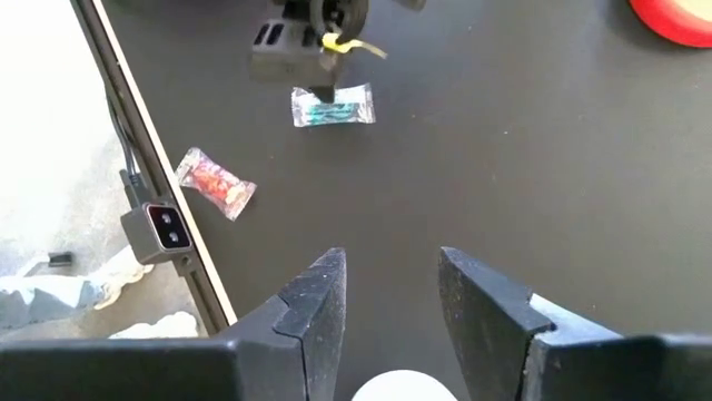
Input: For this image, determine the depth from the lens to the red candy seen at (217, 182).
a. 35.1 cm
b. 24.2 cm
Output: a
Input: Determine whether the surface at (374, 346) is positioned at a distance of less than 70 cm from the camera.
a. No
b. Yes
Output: b
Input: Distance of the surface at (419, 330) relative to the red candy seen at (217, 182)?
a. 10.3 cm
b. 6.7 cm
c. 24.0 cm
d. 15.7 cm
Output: c
